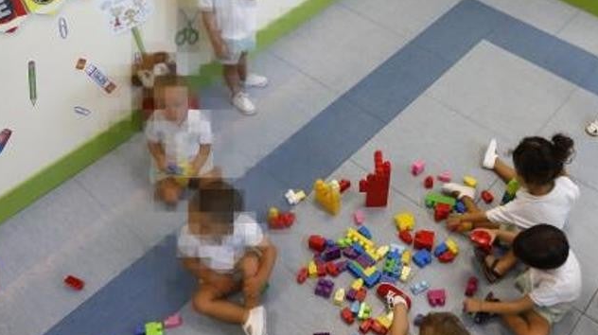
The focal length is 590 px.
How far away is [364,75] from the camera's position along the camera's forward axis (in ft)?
12.3

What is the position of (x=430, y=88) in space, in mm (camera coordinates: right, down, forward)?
(840, -505, 3654)

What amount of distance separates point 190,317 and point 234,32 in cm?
150

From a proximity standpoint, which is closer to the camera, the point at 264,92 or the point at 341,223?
the point at 341,223

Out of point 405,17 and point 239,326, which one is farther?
point 405,17

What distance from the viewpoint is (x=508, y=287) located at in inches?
110

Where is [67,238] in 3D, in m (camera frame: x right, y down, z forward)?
(-1.15, 0.35, 3.11)

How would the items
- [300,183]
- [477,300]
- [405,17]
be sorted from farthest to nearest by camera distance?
[405,17] > [300,183] > [477,300]

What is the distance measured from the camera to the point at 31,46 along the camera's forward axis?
2742 mm

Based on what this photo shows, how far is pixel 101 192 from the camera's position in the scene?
129 inches

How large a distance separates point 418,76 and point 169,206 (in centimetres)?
173

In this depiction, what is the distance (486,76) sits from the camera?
3.70 m

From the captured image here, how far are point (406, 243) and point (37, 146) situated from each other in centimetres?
192

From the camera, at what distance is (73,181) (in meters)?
3.34

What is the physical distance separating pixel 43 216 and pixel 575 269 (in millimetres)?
2604

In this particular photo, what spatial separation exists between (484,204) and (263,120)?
54.4 inches

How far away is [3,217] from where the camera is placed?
3.19 m

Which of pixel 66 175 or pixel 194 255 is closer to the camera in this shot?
pixel 194 255

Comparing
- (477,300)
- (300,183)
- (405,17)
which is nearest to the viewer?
(477,300)

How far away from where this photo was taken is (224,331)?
275cm

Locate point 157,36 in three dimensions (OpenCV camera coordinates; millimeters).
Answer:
(-752, -713, 3228)

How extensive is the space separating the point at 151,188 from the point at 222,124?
58 cm

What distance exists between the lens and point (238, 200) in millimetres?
2537
